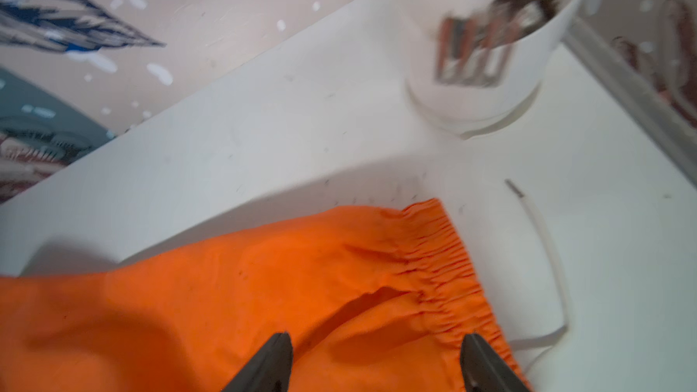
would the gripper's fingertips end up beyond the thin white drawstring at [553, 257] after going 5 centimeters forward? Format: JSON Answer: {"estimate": false}
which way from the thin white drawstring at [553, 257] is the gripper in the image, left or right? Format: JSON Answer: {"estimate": "left"}
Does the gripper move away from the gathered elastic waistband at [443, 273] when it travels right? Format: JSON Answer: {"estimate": false}
